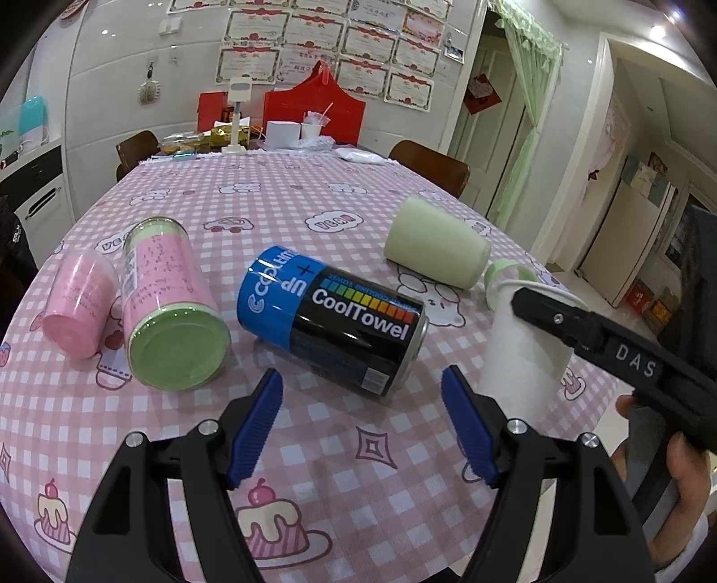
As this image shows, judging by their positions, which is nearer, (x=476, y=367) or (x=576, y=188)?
(x=476, y=367)

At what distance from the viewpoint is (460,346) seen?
23.6 centimetres

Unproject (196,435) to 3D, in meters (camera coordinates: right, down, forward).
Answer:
(-0.048, 0.039, 0.063)

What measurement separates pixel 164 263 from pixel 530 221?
238.9 centimetres

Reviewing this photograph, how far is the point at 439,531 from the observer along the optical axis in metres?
0.112

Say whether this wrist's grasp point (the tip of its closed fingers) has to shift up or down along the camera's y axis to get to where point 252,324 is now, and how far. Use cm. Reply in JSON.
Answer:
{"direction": "up", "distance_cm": 1.9}

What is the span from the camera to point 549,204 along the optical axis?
169.8 centimetres

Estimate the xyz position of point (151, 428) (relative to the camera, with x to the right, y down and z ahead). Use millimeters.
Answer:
(-128, 79, 120)

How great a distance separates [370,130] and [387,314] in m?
1.393

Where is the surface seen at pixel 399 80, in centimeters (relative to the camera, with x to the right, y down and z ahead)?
(19.8, -111.9, 107.6)

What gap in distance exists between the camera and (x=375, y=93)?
1096 millimetres

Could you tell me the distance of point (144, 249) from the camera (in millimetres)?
145

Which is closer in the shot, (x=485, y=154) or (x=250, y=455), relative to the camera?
(x=250, y=455)

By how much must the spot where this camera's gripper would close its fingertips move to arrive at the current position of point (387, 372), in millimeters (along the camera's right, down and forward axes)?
(15, 4, 15)

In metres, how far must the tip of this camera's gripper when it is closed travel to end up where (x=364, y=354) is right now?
0.018

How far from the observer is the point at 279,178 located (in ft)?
1.651

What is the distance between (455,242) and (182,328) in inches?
9.76

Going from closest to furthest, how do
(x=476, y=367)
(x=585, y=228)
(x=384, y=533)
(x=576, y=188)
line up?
(x=384, y=533) < (x=476, y=367) < (x=576, y=188) < (x=585, y=228)

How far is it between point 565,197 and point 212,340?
2.317 metres

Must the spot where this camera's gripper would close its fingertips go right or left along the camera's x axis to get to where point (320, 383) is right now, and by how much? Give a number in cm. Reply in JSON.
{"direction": "left", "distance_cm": 2.7}

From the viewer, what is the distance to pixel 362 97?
3.586 feet

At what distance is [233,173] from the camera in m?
0.494

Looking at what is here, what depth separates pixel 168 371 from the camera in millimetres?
130

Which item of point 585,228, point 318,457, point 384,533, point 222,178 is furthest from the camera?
point 585,228

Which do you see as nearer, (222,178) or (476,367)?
(476,367)

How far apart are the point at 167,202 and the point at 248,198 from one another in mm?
143

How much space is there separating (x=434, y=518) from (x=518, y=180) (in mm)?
2337
